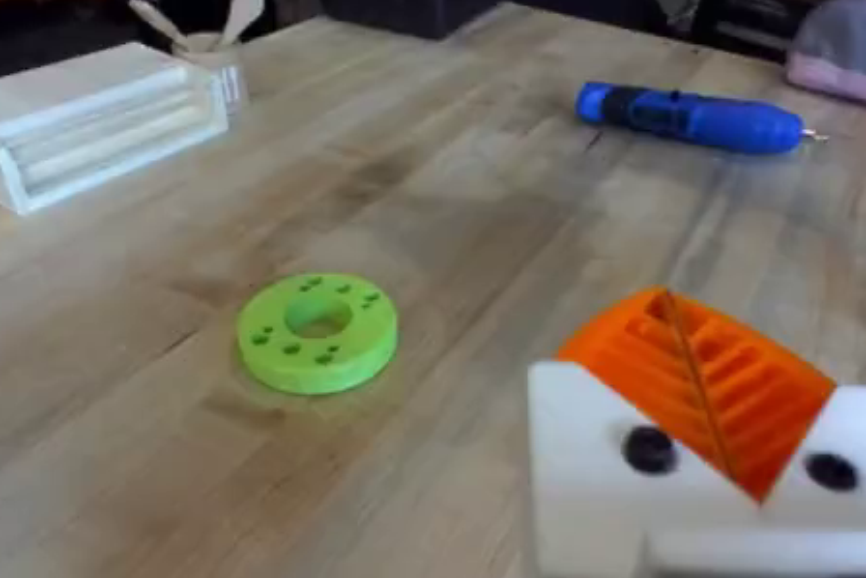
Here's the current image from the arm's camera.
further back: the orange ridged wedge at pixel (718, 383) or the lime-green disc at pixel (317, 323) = the lime-green disc
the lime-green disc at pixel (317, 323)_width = 8.7 cm
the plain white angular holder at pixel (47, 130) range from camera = 51.7 cm
